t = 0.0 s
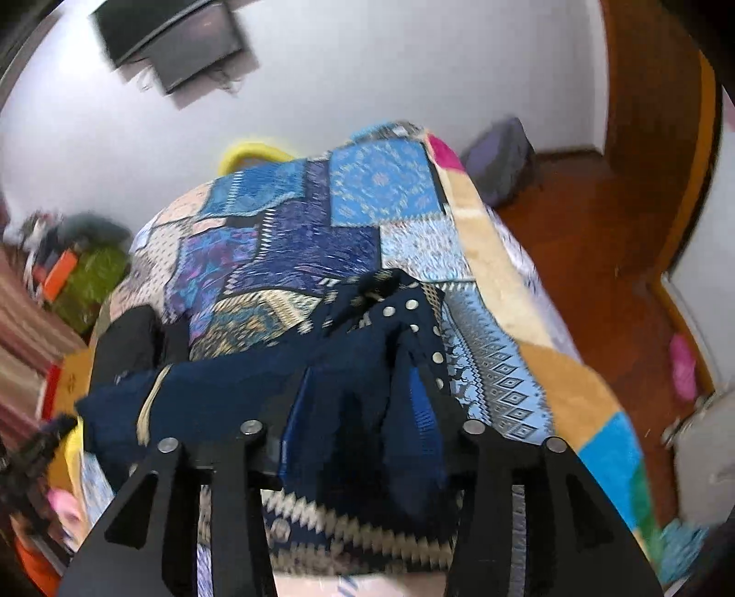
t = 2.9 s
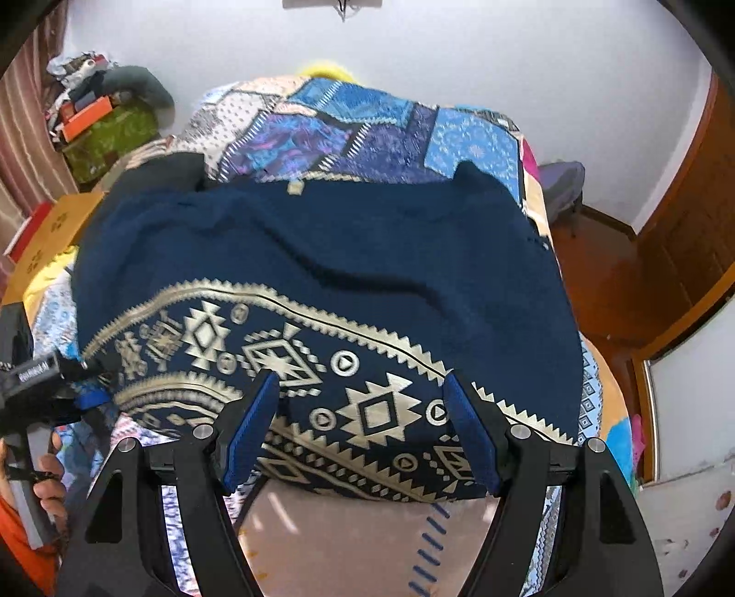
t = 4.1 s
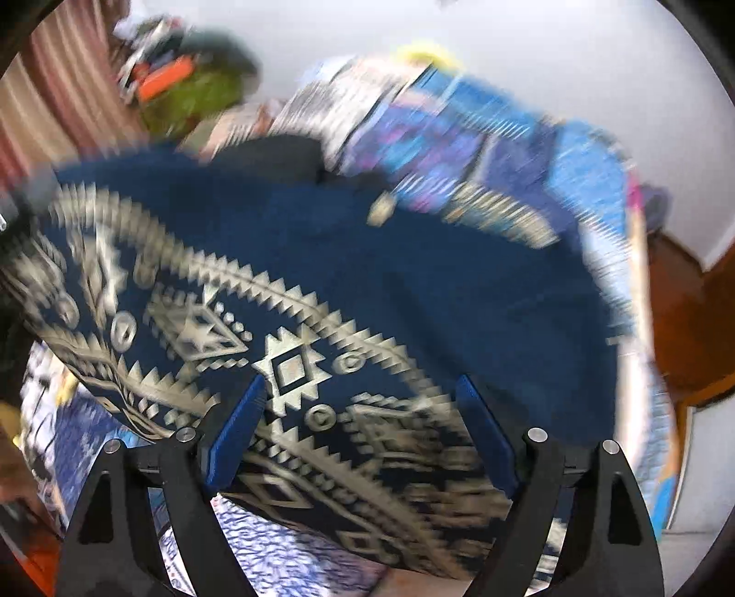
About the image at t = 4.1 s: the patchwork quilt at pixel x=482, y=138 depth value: 38.1cm.
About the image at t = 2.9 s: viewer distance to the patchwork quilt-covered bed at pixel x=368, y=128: 44.0cm.
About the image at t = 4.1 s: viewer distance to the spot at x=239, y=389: 9.8cm.
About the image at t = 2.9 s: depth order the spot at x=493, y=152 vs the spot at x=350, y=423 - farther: The spot at x=493, y=152.
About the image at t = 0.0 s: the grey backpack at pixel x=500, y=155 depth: 97.4cm.
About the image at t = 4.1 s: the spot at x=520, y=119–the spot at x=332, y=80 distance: 35.0cm.
